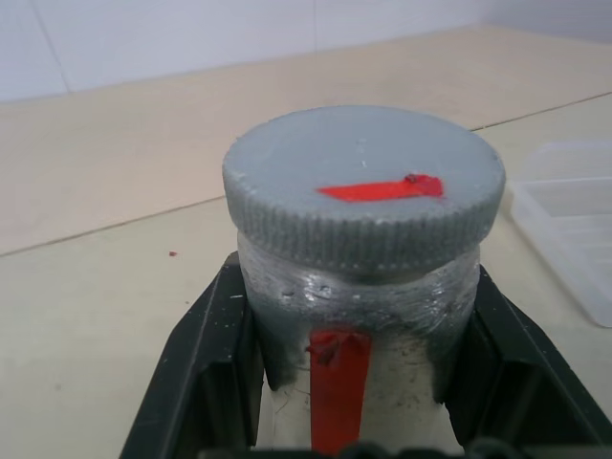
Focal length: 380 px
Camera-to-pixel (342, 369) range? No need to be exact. 6 cm
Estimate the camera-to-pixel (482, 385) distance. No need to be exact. 6 cm
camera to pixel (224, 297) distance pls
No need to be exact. 7 cm
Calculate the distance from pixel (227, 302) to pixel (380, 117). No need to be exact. 5 cm
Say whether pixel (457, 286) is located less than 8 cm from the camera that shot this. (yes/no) yes
